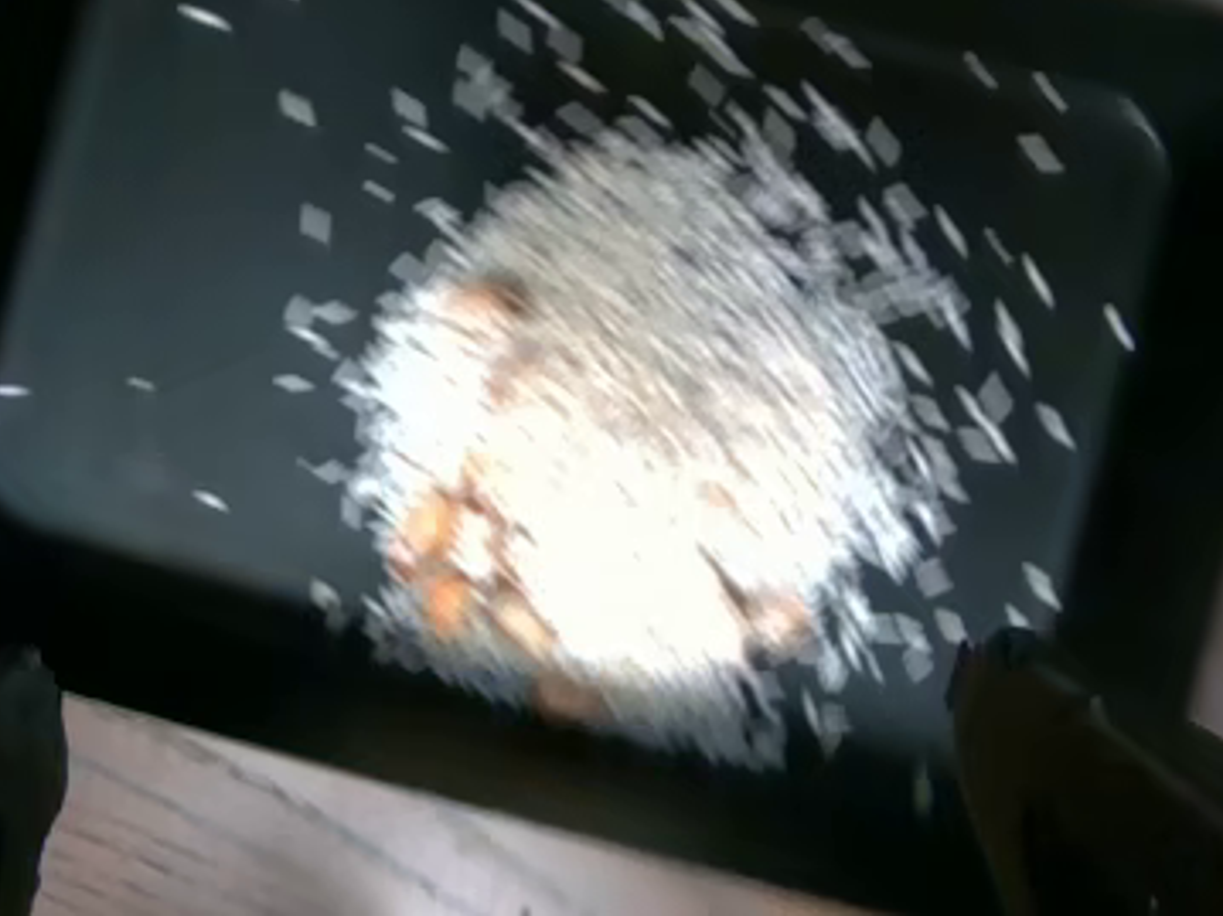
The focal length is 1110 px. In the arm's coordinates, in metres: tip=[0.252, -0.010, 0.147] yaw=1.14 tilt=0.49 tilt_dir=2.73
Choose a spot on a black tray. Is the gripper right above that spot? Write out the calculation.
Black tray: at (107, 257)
Where the gripper would land: (498, 477)
Offset right in the image ≈ -0.091 m
Offset up in the image ≈ 0.048 m
Image right, in the arm's axes = (cos(yaw), sin(yaw)) = (cos(1.14), sin(1.14)) = (0.418, 0.909)
Image up, in the arm's axes = (-sin(yaw), cos(yaw)) = (-0.909, 0.418)
Move = offset right * image right + offset up * image up = -0.091 * (0.418, 0.909) + 0.048 * (-0.909, 0.418) = (-0.082, -0.063) m
Goal = tip + move = (0.252, -0.010) + (-0.082, -0.063) = (0.170, -0.073) m
Distance to move = sqrt((-0.082)^2 + (-0.063)^2) = 0.103 m
Lined up (within 0.02 m)? 0.103 >= 0.02, so no
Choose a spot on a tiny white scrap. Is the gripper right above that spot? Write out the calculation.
Tiny white scrap: at (1040, 151)
Where the gripper would land: (498, 477)
Offset right in the image ≈ 0.122 m
Offset up in the image ≈ 0.075 m
Image right, in the arm's axes = (cos(yaw), sin(yaw)) = (cos(1.14), sin(1.14)) = (0.418, 0.909)
Image up, in the arm's axes = (-sin(yaw), cos(yaw)) = (-0.909, 0.418)
Move = offset right * image right + offset up * image up = 0.122 * (0.418, 0.909) + 0.075 * (-0.909, 0.418) = (-0.017, 0.142) m
Goal = tip + move = (0.252, -0.010) + (-0.017, 0.142) = (0.235, 0.132) m
Distance to move = sqrt((-0.017)^2 + 0.142^2) = 0.143 m
Lined up (within 0.02 m)? 0.143 >= 0.02, so no
